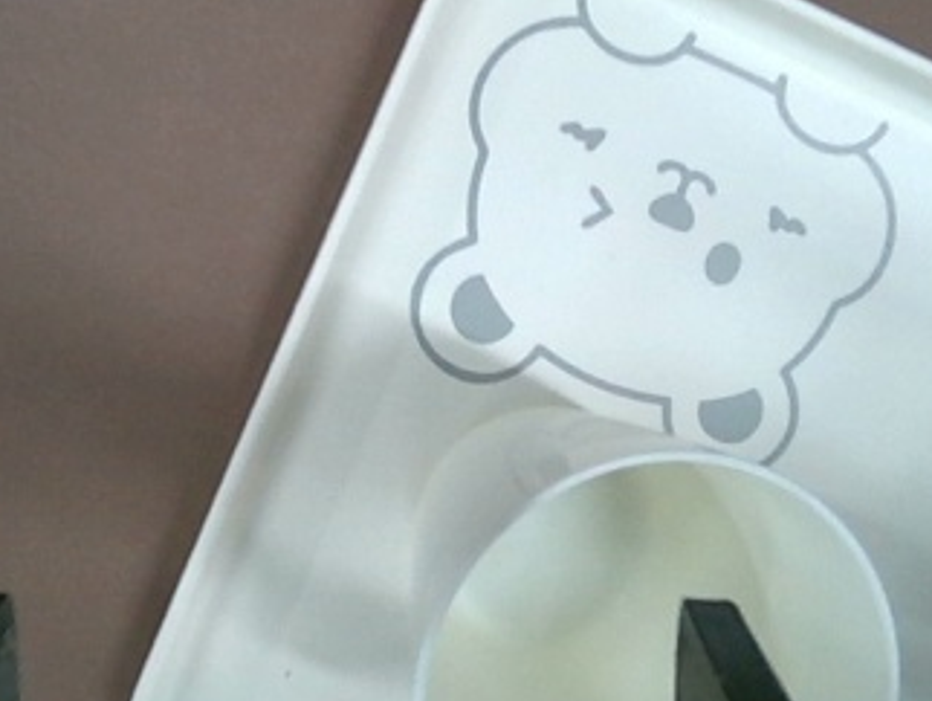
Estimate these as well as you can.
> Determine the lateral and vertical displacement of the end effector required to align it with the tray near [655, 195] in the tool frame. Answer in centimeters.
right: 6.3 centimeters / up: 6.3 centimeters
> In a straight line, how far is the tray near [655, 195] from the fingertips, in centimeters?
12.6 centimeters
